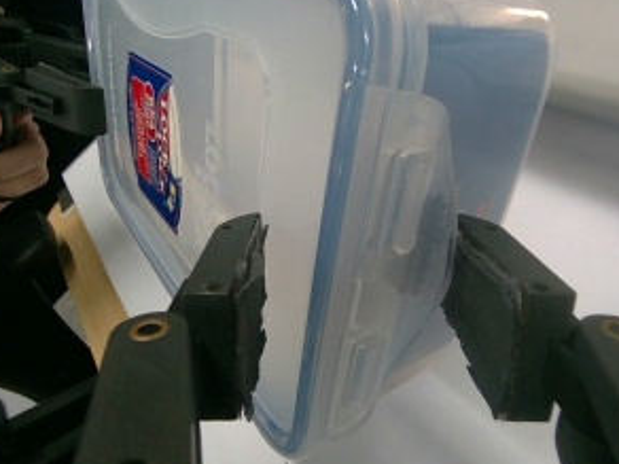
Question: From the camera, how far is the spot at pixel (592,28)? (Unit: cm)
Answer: 23.4

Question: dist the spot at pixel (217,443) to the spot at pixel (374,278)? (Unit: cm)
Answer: 18.6

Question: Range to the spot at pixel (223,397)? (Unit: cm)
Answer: 7.4

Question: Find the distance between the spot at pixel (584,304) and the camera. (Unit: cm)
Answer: 18.5

